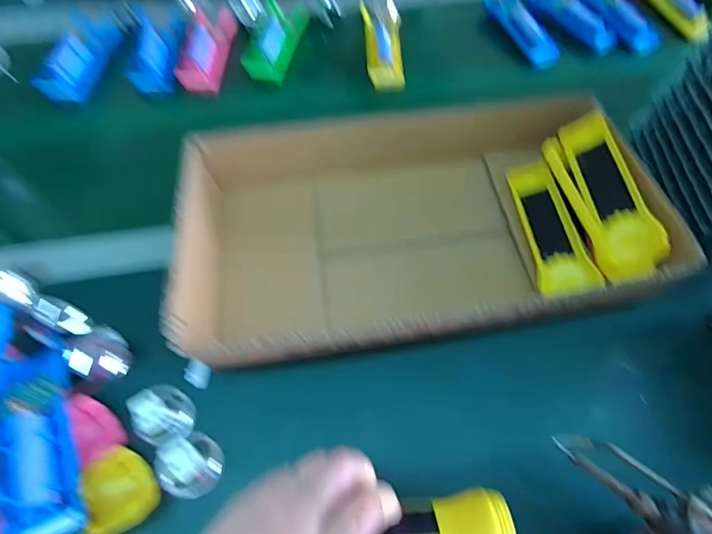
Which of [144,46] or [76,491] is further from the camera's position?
[144,46]

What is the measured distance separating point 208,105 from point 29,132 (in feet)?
3.79

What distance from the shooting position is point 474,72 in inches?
25.67

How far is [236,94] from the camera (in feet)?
1.90

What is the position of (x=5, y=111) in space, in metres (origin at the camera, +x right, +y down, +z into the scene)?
(-1.041, -0.465, 1.273)

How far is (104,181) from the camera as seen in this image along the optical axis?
1594 millimetres

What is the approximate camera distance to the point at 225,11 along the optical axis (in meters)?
0.60

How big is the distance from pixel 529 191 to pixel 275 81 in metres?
0.38

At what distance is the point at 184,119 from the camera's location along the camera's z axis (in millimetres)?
592

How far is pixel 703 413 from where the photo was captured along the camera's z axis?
354 millimetres

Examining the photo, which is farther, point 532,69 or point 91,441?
point 532,69

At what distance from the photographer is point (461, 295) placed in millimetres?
423

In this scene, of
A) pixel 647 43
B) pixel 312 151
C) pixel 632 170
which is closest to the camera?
pixel 632 170

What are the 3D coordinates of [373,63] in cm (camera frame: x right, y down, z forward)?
(2.6, -28.1, 55.9)

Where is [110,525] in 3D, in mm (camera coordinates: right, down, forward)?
(-176, 186, 302)

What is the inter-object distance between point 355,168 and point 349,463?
1.018ft

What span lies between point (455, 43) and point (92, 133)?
137.2cm

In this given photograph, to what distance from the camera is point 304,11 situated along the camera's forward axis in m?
0.60

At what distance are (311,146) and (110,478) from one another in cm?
34.6

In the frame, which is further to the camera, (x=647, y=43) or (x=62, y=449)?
(x=647, y=43)

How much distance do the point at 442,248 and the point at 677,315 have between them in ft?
0.76

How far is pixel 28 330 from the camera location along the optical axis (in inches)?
14.28

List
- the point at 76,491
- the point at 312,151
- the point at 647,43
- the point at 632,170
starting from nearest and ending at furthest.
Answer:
the point at 76,491
the point at 632,170
the point at 312,151
the point at 647,43
